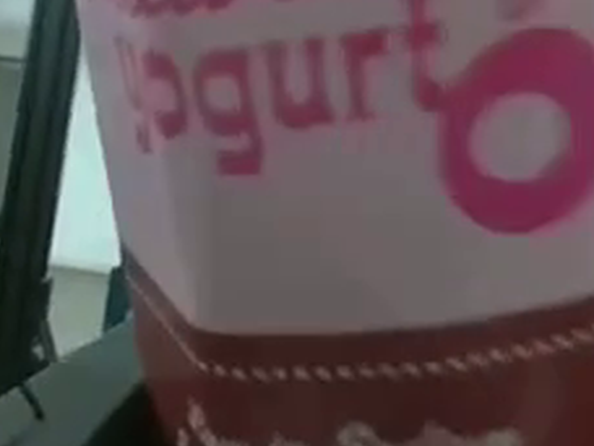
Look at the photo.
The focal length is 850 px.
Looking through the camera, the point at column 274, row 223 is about 2.4 inches away.
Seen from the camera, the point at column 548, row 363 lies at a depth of 2.5 inches.
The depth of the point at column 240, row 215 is 2.4 inches.
